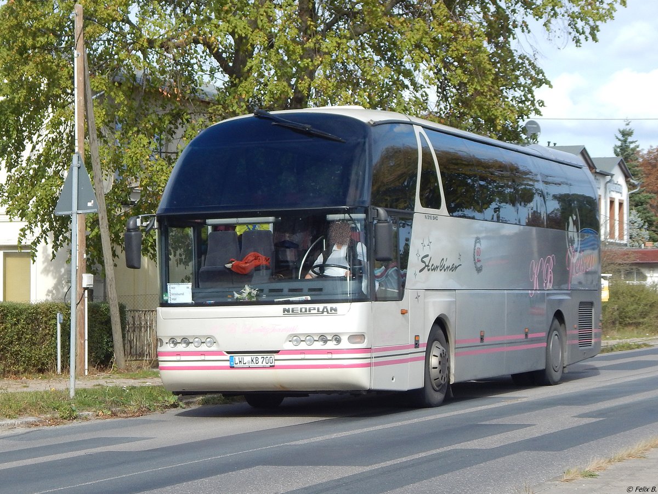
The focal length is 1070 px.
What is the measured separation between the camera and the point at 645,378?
741 inches

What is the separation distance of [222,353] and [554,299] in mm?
7895

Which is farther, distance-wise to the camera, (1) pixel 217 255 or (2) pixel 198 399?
(2) pixel 198 399

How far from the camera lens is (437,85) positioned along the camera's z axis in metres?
24.3

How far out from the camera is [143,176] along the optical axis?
882 inches

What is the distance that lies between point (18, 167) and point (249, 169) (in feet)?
41.3

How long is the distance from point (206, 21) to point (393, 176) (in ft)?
34.2

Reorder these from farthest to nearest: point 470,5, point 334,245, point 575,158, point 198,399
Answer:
point 470,5
point 575,158
point 198,399
point 334,245

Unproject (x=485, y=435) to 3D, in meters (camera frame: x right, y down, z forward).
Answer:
(1.59, 1.91, 10.92)

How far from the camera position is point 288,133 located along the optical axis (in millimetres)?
13195

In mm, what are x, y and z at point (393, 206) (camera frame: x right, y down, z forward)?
(792, -496, 13211)

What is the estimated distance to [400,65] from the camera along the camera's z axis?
24344 millimetres

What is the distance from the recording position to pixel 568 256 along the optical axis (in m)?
19.6

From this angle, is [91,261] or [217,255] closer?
[217,255]

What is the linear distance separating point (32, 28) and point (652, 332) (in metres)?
25.3

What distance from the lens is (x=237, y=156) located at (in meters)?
13.2

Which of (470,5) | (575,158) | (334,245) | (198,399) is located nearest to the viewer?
(334,245)

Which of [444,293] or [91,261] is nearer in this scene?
[444,293]

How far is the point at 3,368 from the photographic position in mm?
20219

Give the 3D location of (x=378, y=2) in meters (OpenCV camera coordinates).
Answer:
(1.08, -5.37, 23.64)

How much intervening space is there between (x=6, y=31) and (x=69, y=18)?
4.34ft

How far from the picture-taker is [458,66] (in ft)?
81.2

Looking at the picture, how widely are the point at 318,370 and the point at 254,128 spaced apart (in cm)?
321
